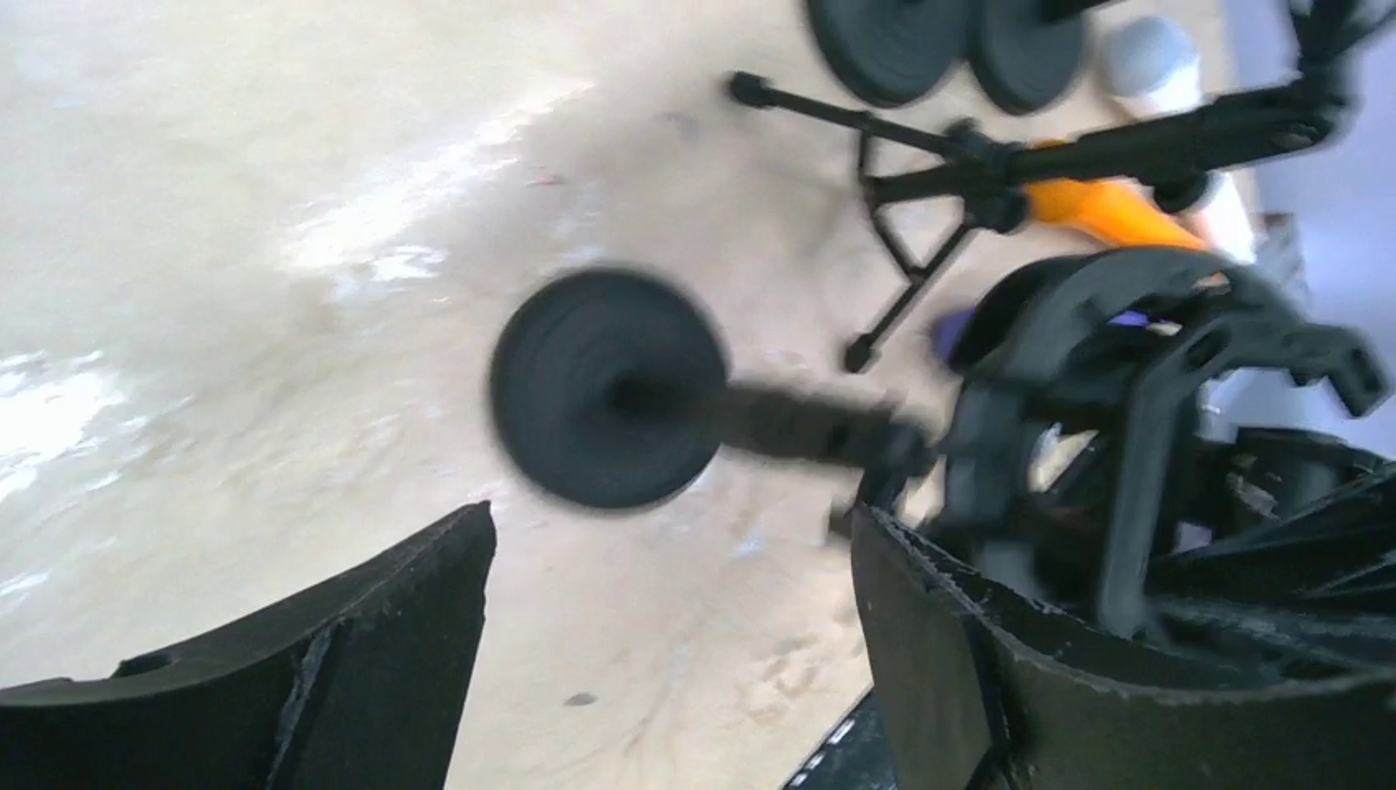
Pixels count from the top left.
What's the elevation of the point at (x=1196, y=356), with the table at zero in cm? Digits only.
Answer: 22.2
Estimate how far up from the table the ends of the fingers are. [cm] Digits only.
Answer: 17.1
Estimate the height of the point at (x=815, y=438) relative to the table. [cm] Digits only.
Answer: 16.9
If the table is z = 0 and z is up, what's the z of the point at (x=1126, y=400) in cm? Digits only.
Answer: 22.0
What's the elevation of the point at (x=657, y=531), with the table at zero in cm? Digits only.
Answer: 0.0
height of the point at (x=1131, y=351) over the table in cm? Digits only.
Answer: 21.5
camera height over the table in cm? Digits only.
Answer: 29.9
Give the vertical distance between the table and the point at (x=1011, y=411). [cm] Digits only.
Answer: 20.0
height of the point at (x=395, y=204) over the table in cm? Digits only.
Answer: 0.0
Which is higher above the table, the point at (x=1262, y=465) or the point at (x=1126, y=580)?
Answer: point at (x=1126, y=580)
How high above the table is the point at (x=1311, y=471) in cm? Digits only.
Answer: 12.7
